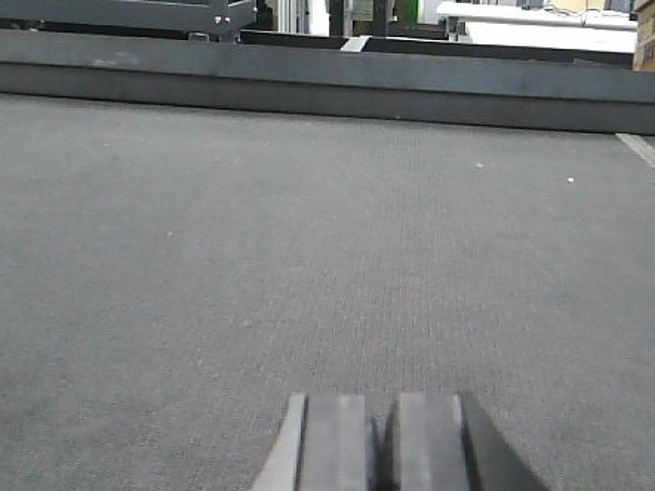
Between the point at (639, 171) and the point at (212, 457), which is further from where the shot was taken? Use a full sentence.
Between the point at (212, 457) and the point at (639, 171), the more distant from the lens is the point at (639, 171).
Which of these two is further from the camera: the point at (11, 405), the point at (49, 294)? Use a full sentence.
Of the point at (11, 405) and the point at (49, 294), the more distant from the viewpoint is the point at (49, 294).
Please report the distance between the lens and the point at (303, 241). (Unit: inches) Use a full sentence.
Measured from the camera, the point at (303, 241) is 21.9 inches away.
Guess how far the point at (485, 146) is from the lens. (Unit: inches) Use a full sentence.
From the lens, the point at (485, 146) is about 32.3 inches away.
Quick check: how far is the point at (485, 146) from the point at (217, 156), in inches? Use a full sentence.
A straight line from the point at (485, 146) to the point at (217, 156) would be 11.7 inches long.
